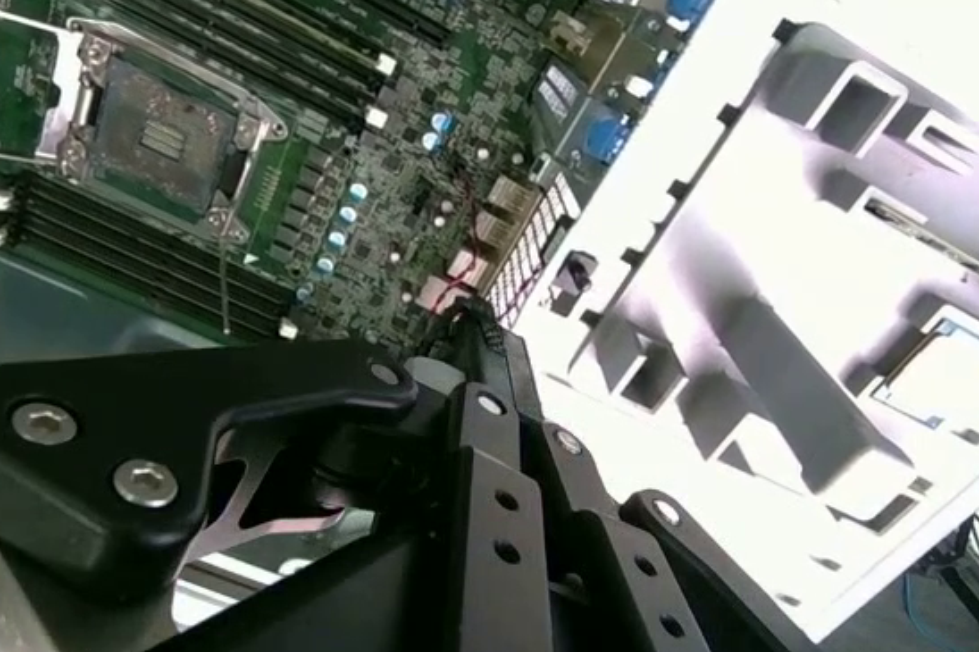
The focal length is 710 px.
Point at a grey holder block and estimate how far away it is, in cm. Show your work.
Location: (842, 99)
Endpoints: (792, 70), (887, 126)
Span in the image = sqrt((887 - 792)^2 + (126 - 70)^2) = 110 px
Physical span ≈ 4.8 cm
Distance = focal length * physical span / span in the image = 710 * 4.8 / 110 = 31.0 cm
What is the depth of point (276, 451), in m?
0.102
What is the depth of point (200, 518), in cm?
7.7
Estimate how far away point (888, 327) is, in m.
0.379
